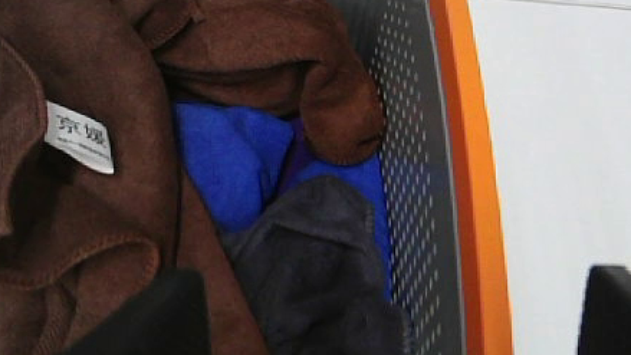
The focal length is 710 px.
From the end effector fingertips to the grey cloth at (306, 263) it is 22.2 cm.
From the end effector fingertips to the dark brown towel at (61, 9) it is 28.8 cm.
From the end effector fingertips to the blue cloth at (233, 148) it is 25.6 cm.
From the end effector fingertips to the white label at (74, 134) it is 22.0 cm.
